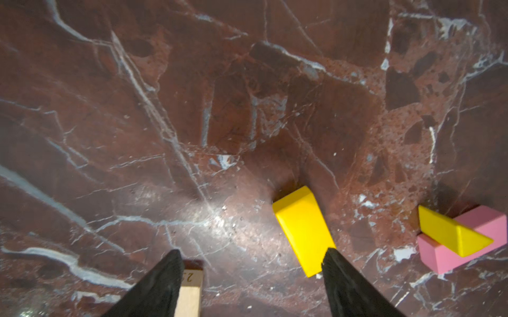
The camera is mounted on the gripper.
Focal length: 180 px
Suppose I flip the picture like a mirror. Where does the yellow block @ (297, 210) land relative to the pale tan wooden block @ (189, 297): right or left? Left
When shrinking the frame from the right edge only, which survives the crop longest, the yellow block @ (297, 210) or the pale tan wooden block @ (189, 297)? The pale tan wooden block
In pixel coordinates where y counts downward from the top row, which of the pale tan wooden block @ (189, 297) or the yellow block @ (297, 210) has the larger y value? The pale tan wooden block
